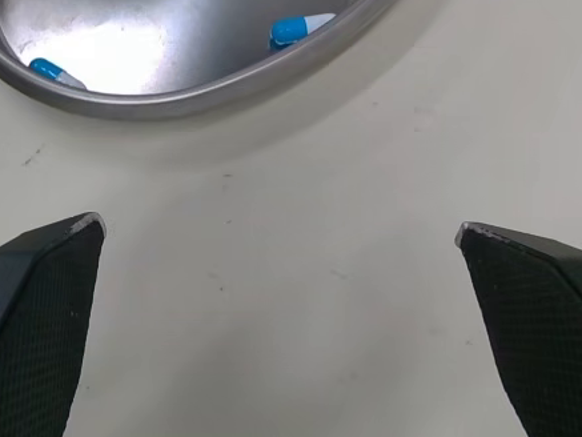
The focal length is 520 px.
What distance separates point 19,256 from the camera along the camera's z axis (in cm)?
7.0

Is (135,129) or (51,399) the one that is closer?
(51,399)

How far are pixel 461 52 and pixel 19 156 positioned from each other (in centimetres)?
14.5

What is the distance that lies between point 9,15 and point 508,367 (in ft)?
0.566

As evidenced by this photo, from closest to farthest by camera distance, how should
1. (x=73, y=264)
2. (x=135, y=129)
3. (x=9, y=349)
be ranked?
(x=9, y=349), (x=73, y=264), (x=135, y=129)

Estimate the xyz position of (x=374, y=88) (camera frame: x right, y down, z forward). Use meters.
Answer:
(0.026, -0.042, 0.167)

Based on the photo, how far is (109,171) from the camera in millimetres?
152

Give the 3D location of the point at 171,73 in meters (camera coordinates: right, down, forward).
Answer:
(-0.038, -0.046, 0.162)

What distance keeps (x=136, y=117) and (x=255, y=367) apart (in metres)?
0.074

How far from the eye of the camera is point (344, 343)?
0.137 meters

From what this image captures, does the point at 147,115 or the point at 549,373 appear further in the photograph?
the point at 147,115

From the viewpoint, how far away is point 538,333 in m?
0.081

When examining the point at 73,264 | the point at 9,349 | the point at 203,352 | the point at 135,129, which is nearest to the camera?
the point at 9,349

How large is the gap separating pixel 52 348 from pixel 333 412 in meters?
0.077

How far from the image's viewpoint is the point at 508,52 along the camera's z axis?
17.4 cm

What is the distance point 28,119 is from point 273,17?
86 millimetres

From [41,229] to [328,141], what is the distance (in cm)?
9.6

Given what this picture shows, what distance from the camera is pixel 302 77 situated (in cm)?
16.5

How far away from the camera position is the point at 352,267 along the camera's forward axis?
0.484ft

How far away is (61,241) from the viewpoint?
0.257 feet

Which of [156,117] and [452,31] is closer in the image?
[156,117]

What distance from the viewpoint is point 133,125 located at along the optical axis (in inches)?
6.15

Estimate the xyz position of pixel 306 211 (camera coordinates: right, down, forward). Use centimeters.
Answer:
(0.4, -0.2, 15.3)
